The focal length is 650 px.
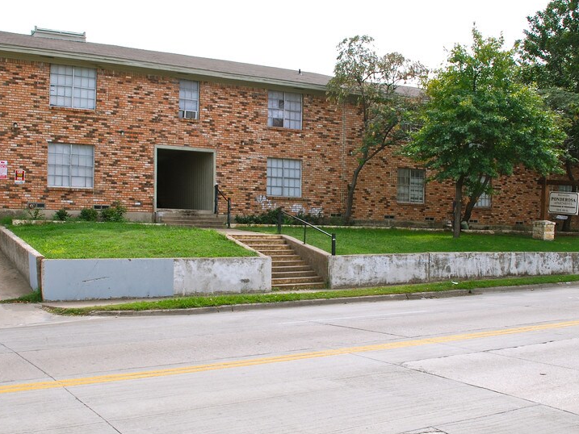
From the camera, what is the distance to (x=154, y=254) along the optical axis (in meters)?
16.4

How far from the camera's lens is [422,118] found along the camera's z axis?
23.9m

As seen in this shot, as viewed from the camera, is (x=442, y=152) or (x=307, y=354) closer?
(x=307, y=354)

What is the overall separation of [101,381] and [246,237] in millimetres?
13961

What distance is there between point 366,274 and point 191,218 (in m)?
8.12

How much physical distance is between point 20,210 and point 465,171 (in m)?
15.6

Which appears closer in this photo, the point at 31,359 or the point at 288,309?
the point at 31,359

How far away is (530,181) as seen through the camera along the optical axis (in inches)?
1289

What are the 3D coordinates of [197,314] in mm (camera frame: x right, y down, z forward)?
(-2022, 2140, 14177)

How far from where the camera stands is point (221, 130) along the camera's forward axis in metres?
25.6

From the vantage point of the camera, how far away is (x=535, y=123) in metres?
22.7

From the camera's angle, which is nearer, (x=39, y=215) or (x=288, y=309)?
(x=288, y=309)

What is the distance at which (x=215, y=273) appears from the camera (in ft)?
54.1

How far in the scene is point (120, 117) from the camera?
23962mm

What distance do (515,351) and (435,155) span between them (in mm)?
15448

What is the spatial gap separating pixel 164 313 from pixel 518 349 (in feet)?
25.2

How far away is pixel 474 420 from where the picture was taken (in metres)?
5.76

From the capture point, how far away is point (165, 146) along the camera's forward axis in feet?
80.7

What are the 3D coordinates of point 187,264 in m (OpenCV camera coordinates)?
(-2.53, 1.20, 16.07)

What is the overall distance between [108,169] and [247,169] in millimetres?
5456

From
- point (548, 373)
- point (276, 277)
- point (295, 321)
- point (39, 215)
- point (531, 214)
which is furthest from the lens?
point (531, 214)

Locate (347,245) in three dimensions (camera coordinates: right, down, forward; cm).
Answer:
(186, 92, 2063)

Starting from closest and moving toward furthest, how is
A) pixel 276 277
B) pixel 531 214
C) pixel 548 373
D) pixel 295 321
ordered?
1. pixel 548 373
2. pixel 295 321
3. pixel 276 277
4. pixel 531 214
